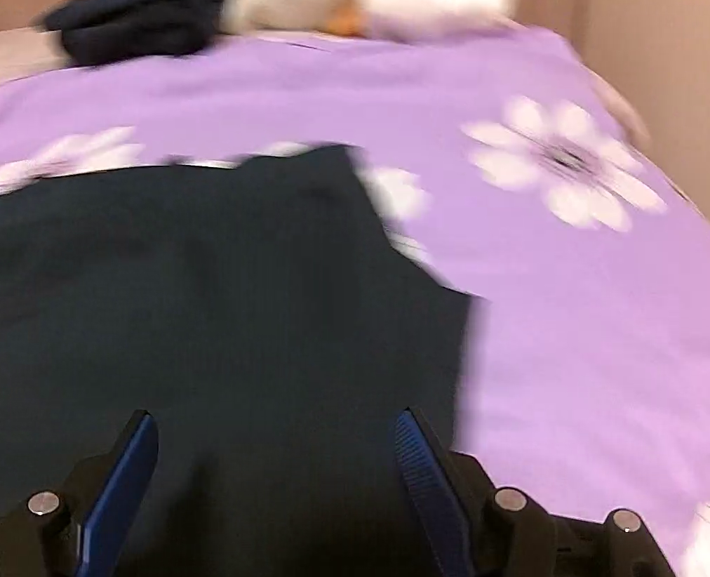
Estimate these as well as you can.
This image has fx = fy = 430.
- How far does the camera sit from the spot at pixel (607, 272)? (in meters)
- 0.290 m.
- How far does the camera sit from the spot at pixel (186, 50)? (in meters)
- 0.501 m.
- How far does the camera sit from the spot at pixel (127, 249)? (in meters)
- 0.242 m.
- How far does the camera sit from the spot at pixel (187, 276)? (in meters)
- 0.228 m.
- How far does the camera sit from the spot at pixel (89, 294)? (in meters)
- 0.217 m.
- How far does the camera sit from the spot at pixel (178, 238)? (in meters)
- 0.251 m.
- Tell me how far into the scene the spot at pixel (613, 55) sits, measured from the camera. (in meters)
- 0.950 m.
